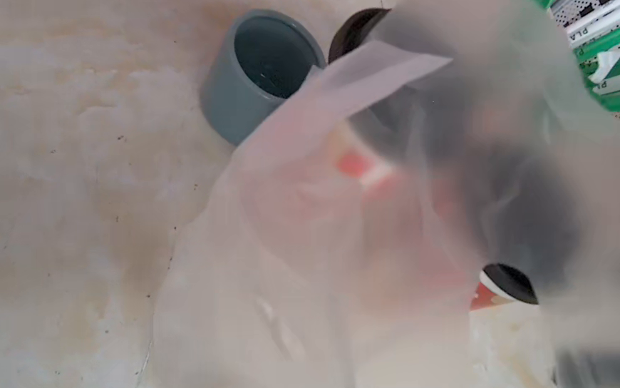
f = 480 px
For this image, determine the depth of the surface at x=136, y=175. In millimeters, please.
343 mm
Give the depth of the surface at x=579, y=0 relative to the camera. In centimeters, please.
75.1 cm
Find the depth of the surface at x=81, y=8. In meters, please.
0.370 m
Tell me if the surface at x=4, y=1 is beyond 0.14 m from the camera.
Yes
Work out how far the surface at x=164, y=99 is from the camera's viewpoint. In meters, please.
0.373 m
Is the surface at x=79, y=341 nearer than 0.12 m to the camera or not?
No
